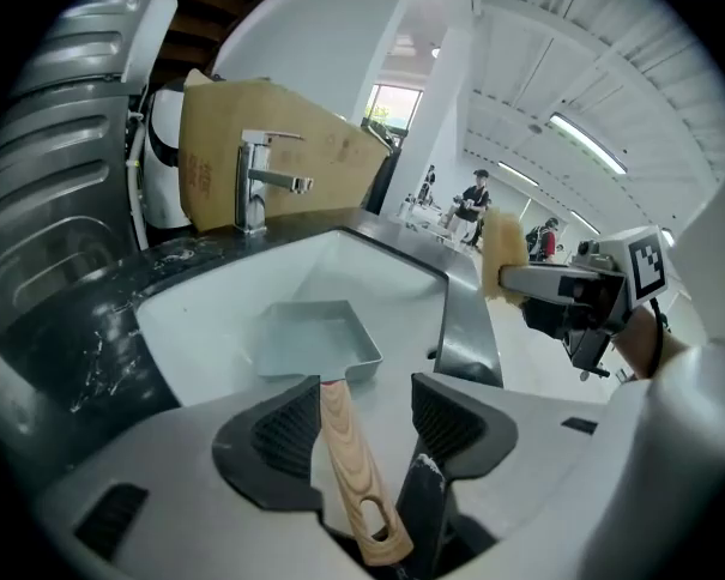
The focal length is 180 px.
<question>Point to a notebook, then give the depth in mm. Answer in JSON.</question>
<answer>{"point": null, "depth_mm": null}</answer>
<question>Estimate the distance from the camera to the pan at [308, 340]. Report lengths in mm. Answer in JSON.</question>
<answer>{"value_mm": 310}</answer>
